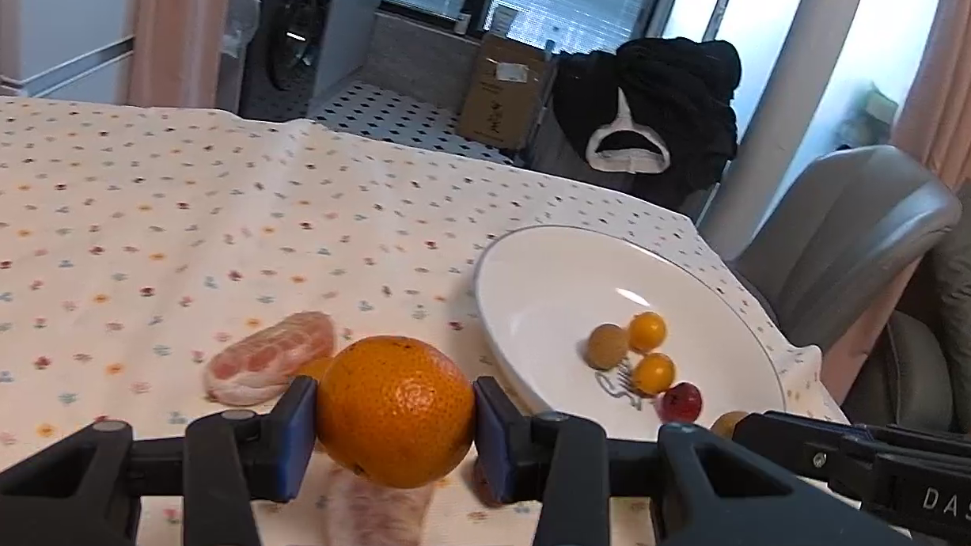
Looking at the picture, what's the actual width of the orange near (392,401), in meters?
0.037
